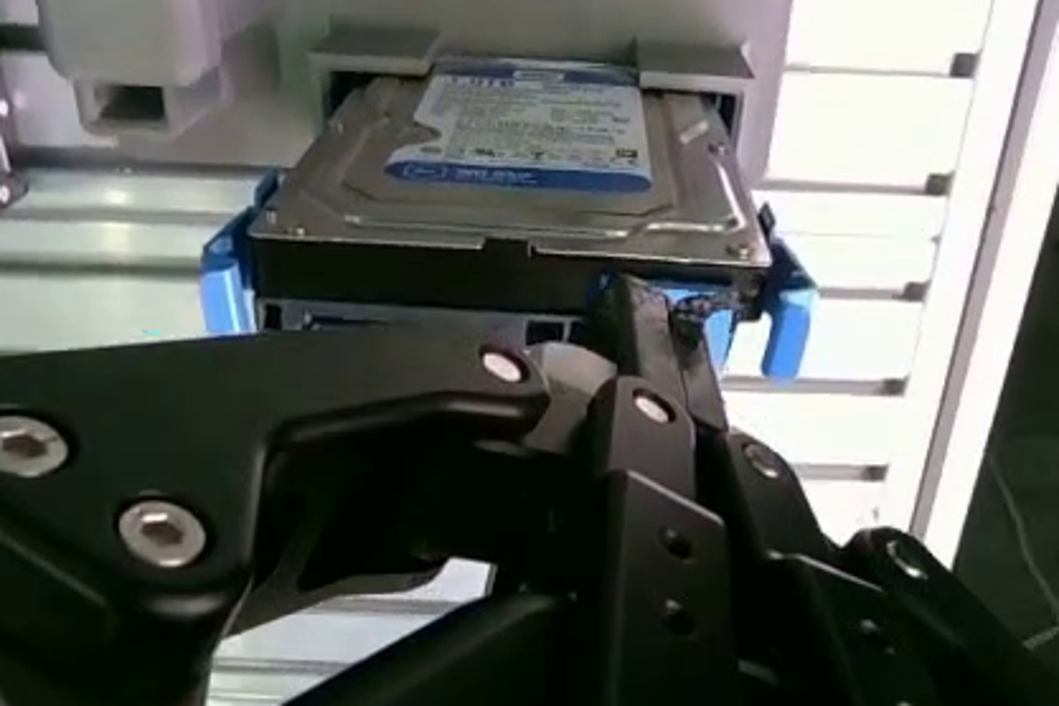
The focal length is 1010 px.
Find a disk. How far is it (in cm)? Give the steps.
Location: (514, 158)
Opposite edges: (284, 178), (749, 194)
Size in the image = √((749 − 284)² + (194 − 178)²) = 465 px
Actual size ≈ 10.0 cm
Depth = focal length × actual size ÷ size in the image = 1010 × 10.0 ÷ 465 = 21.7 cm
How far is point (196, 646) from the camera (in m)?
0.072
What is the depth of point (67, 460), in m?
0.074
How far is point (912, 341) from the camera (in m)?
0.375
